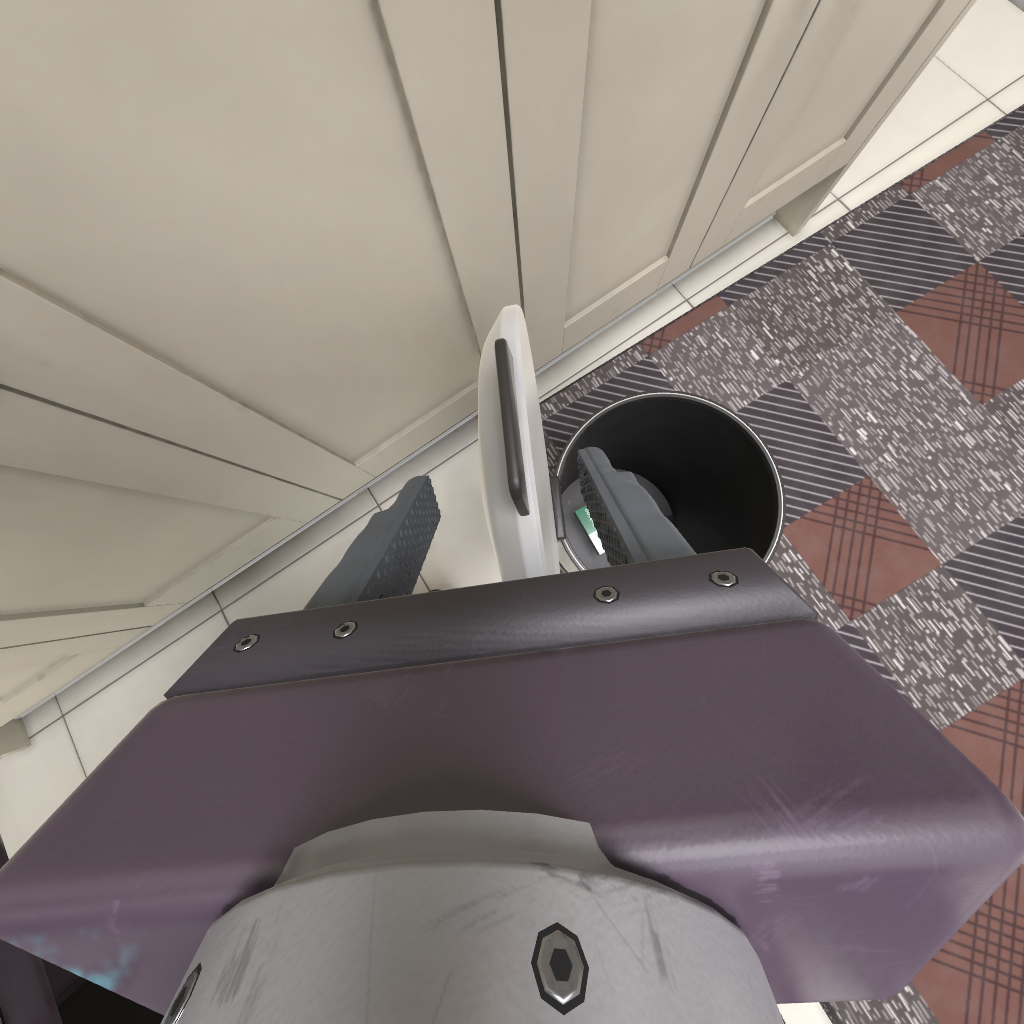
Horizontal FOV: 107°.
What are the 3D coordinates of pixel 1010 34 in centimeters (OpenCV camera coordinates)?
(112.5, -107.7, 83.8)

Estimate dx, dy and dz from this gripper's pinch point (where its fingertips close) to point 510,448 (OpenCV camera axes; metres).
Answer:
(0.002, -0.011, -0.040)

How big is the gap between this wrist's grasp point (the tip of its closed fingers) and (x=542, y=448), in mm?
133

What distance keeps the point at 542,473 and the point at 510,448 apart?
108mm

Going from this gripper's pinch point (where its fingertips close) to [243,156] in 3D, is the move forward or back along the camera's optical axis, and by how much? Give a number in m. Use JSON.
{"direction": "forward", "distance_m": 0.036}

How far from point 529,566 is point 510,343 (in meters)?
0.110

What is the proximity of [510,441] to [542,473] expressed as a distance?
4.25 inches

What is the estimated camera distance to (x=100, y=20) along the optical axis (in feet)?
0.525

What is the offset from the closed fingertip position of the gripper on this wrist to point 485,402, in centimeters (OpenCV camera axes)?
(-1.0, -4.1, 0.1)

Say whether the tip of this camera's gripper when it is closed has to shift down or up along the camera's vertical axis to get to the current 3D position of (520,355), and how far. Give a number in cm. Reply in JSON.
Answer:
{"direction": "up", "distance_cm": 6.2}

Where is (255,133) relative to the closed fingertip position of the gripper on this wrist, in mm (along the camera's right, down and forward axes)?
(-146, -206, 30)

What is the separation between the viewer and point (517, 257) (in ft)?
1.348

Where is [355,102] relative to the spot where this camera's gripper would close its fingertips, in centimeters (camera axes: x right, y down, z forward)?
(-9.4, -23.8, 4.4)

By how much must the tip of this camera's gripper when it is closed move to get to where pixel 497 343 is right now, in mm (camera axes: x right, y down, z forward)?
(-3, -56, -32)

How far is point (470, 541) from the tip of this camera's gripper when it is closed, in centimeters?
59.8

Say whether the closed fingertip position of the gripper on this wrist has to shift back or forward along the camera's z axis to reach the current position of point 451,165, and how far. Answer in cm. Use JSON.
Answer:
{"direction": "forward", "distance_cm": 9.9}

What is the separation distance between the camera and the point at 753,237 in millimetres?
819

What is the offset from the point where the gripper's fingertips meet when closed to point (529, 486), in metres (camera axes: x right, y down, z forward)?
(0.011, 0.002, -0.020)

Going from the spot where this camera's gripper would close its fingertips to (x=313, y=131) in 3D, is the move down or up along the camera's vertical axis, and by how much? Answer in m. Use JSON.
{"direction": "up", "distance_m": 0.221}

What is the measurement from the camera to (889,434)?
0.728 m
